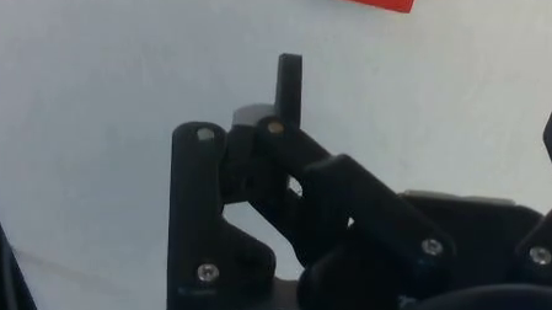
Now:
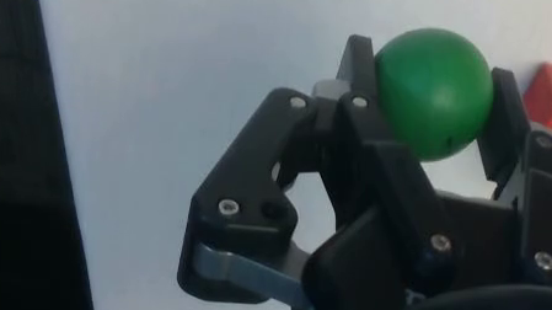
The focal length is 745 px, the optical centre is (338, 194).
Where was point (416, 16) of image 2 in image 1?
out of view
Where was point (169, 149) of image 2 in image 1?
[10, 11]
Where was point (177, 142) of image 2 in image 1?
[15, 2]
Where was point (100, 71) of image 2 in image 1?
out of view
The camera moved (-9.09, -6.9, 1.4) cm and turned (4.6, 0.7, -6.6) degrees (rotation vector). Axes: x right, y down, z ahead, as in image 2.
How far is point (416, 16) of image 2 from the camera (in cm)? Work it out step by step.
In image 1: out of view, so can't triangulate
Estimated depth ≈ 38.6 cm
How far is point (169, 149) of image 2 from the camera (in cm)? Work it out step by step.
In image 1: (10, 11)
Lens distortion: small
Corrected for the turn = (10, 11) rotated by (-4.6, -0.7, 6.6) degrees = (25, 36)
Parallax in x = 25 − 169 = -144 px
Pixels from centre = 25 − 338 = -313 px
Depth = (focal length × move right − pixels from centre × move ahead) / parallax = (745 × (-9.09) − (-313) × 1.4) / (-144) = (-6772.05 − (-438.2)) / (-144) = -6333.85 / (-144) = 44.0 cm
